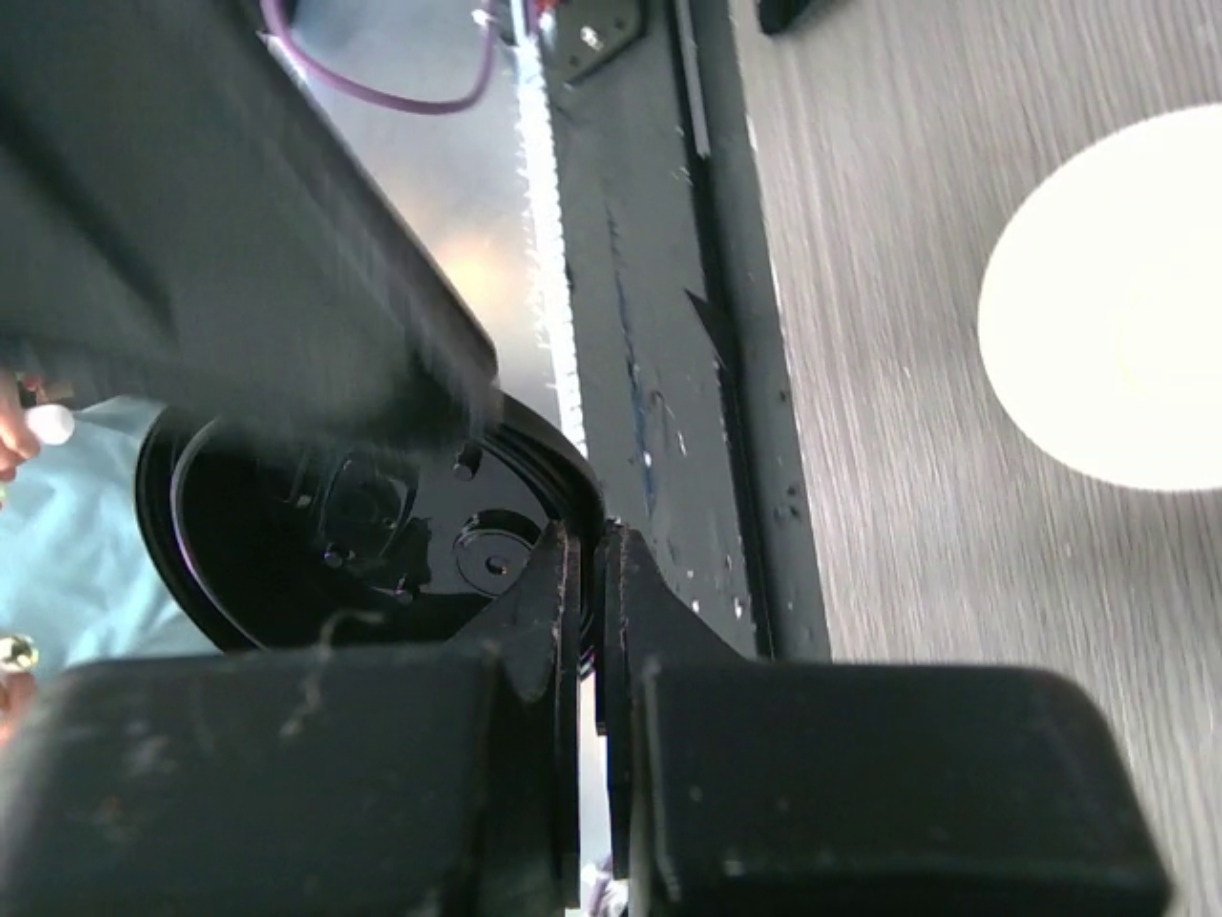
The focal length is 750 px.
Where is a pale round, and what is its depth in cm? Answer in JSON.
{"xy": [1100, 295], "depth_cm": 18.7}
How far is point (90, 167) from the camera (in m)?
0.07
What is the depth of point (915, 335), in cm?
31.7
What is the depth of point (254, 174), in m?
0.08
